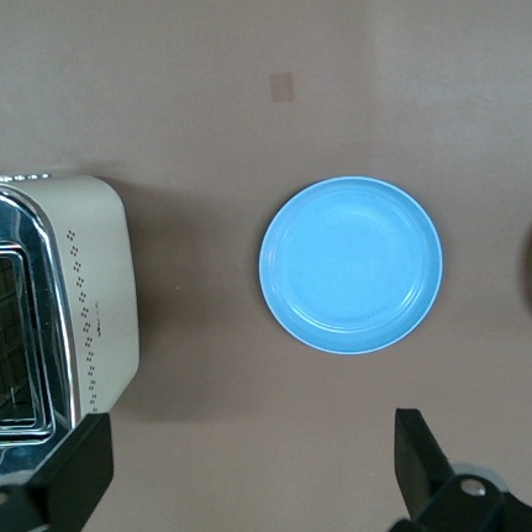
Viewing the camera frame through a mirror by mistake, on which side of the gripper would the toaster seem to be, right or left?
right
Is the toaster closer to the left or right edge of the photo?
left
